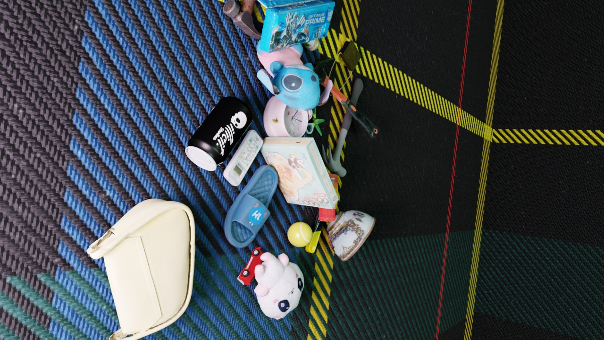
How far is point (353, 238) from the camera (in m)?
1.22
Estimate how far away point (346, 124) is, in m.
1.29
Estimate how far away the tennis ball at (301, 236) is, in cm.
113.4
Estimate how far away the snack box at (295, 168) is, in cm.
105.1
